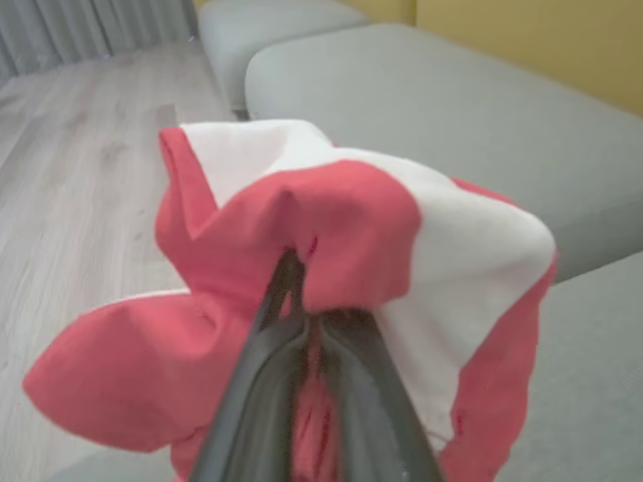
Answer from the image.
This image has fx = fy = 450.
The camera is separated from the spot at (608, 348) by 36.7 cm.
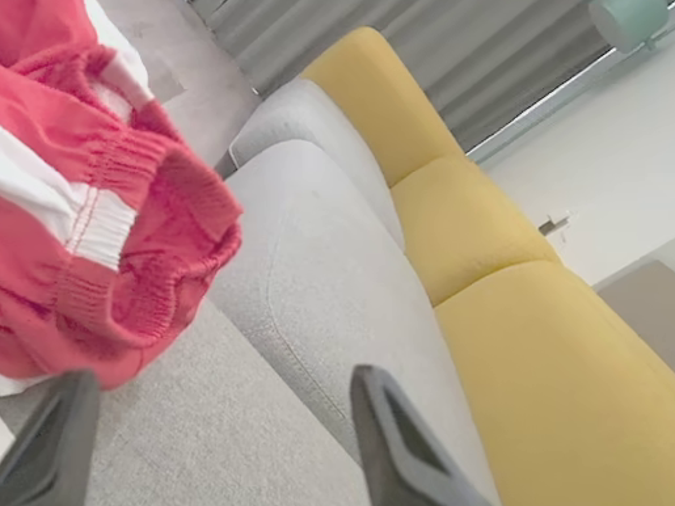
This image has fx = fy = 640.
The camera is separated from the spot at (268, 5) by 350.0 cm.
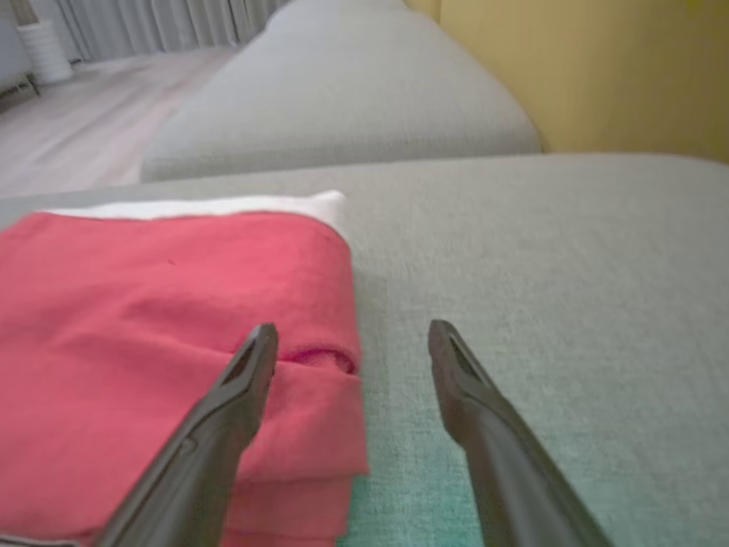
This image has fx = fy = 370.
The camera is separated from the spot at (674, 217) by 24.5 cm.
